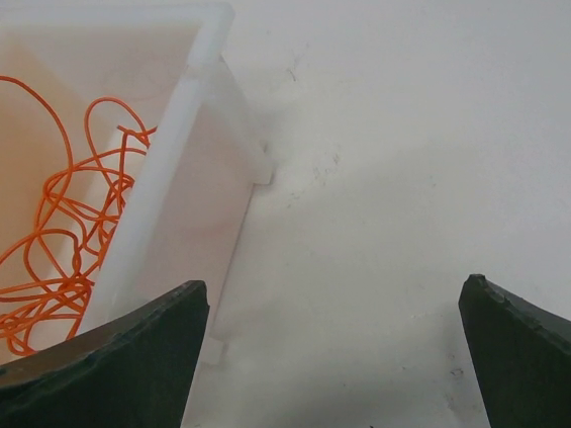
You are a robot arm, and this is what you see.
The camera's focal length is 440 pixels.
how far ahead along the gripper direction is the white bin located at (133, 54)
11.1 cm
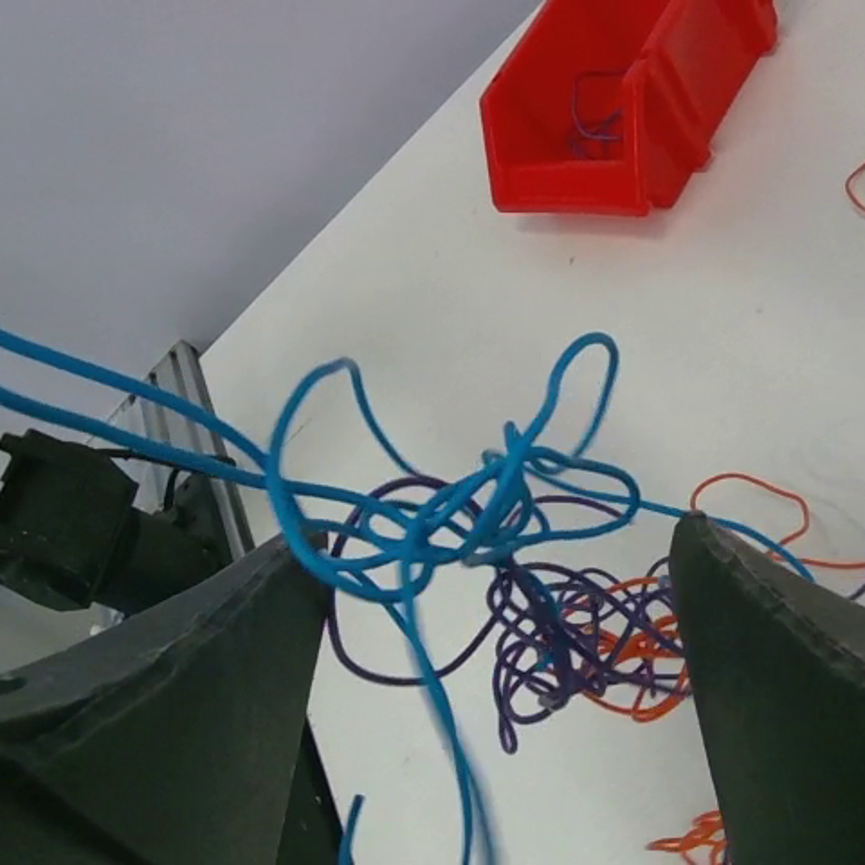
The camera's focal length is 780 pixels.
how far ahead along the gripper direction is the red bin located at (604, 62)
42.3 cm
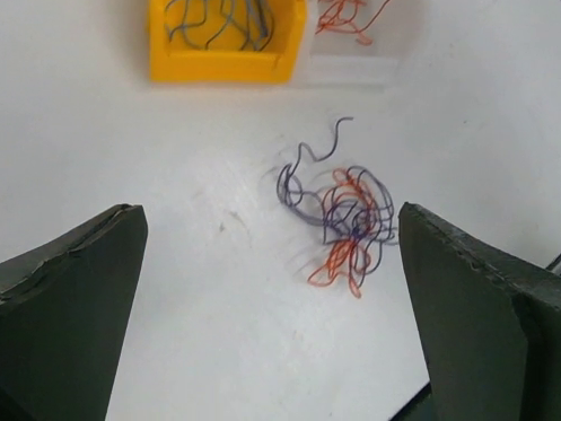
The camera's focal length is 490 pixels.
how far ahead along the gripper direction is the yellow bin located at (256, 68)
23.9 cm
